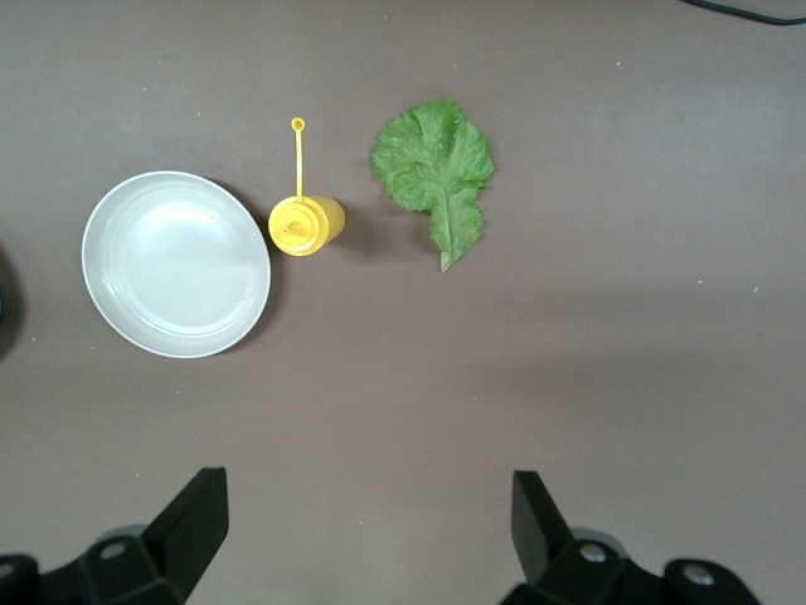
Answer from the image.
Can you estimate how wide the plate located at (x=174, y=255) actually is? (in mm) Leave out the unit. 198
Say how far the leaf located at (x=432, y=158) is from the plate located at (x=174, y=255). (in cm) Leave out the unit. 29.5
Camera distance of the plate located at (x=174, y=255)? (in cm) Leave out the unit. 52.5
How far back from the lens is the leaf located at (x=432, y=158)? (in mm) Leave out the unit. 498
